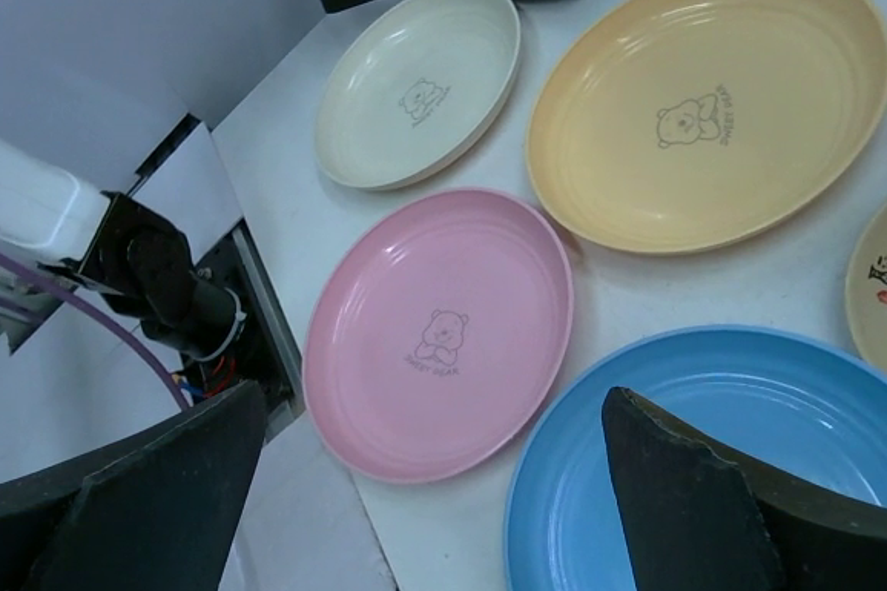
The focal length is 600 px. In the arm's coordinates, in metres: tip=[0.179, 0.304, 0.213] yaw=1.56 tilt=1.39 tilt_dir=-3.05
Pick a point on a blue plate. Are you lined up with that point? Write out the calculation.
Blue plate: pixel (786, 398)
Going straight down, the gripper lands at: (634, 523)
Error right in the picture ≈ 0.079 m
Error up in the picture ≈ 0.049 m
Picture right, in the arm's axes = (cos(yaw), sin(yaw)) = (cos(1.56), sin(1.56)) = (0.011, 1.000)
Picture up, in the arm's axes = (-sin(yaw), cos(yaw)) = (-1.000, 0.011)
Move = error right × picture right + error up × picture up = 0.079 × (0.011, 1.000) + 0.049 × (-1.000, 0.011) = (-0.048, 0.080) m
New position = tip + move = (0.179, 0.304) + (-0.048, 0.080) = (0.131, 0.384) m
Distance to move = √((-0.048)² + 0.080²) = 0.093 m
Lined up (within 0.02 m)? 0.093 ≥ 0.02, so no
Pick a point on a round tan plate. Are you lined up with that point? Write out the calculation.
Round tan plate: pixel (725, 94)
Going straight down, the gripper lands at: (634, 523)
Error right in the picture ≈ 0.089 m
Error up in the picture ≈ 0.239 m
Picture right, in the arm's axes = (cos(yaw), sin(yaw)) = (cos(1.56), sin(1.56)) = (0.011, 1.000)
Picture up, in the arm's axes = (-sin(yaw), cos(yaw)) = (-1.000, 0.011)
Move = error right × picture right + error up × picture up = 0.089 × (0.011, 1.000) + 0.239 × (-1.000, 0.011) = (-0.238, 0.092) m
New position = tip + move = (0.179, 0.304) + (-0.238, 0.092) = (-0.059, 0.396) m
Distance to move = √((-0.238)² + 0.092²) = 0.255 m
Lined up (within 0.02 m)? 0.255 ≥ 0.02, so no
